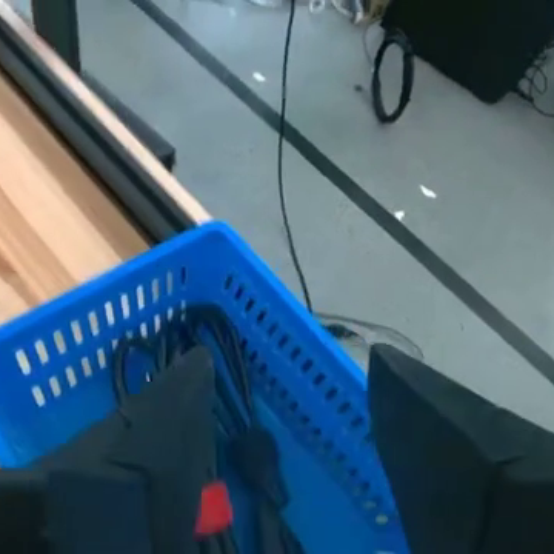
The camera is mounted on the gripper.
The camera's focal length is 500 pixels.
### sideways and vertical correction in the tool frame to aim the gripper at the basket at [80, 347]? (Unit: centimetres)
You'd move 7.5 cm to the left and 3.6 cm down.

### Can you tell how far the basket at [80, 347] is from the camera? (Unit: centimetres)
19.3 cm or so.

